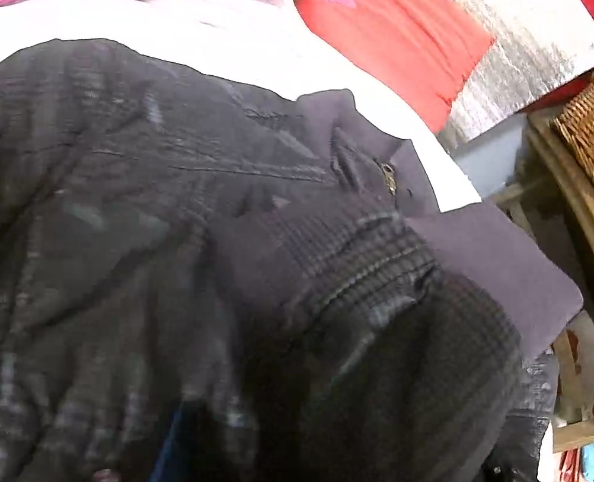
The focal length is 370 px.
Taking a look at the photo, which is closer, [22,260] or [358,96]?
[22,260]

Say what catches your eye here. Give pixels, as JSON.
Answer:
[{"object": "bunched cuff", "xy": [402, 372]}]

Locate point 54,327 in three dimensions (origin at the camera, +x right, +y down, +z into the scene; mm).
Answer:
(-72, 23, 88)

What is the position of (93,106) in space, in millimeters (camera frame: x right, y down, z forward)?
(-84, -63, 133)

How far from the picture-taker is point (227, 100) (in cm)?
20.8

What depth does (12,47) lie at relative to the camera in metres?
0.145

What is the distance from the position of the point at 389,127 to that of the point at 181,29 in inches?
10.97

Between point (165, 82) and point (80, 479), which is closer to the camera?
point (80, 479)

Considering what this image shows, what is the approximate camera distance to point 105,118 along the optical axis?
0.448ft

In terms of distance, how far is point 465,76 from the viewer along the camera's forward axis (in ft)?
2.336

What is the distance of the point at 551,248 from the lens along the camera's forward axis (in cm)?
89.4

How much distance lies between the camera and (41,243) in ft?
0.312

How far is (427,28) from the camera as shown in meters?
0.642

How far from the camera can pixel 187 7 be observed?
12.20 inches

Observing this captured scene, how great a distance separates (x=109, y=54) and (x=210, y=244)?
0.118 meters

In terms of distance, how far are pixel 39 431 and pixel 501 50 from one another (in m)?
1.062

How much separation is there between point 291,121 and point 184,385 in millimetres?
184

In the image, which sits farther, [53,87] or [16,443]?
[53,87]
